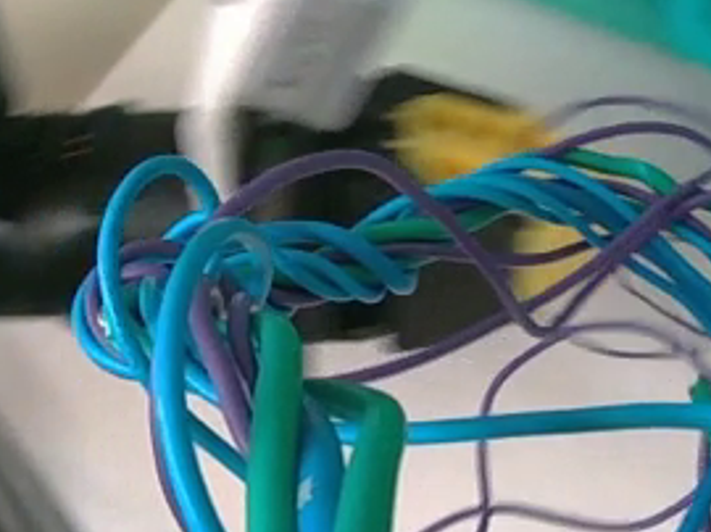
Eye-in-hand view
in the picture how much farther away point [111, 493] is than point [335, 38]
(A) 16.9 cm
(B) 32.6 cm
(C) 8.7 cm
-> (B) 32.6 cm
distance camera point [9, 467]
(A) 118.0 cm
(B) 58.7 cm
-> (B) 58.7 cm
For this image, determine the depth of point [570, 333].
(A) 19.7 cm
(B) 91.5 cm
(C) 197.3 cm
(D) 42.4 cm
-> (D) 42.4 cm
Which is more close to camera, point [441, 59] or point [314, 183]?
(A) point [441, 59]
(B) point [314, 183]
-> (B) point [314, 183]
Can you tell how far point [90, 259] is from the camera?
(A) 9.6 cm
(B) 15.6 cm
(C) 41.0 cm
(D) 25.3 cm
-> (D) 25.3 cm
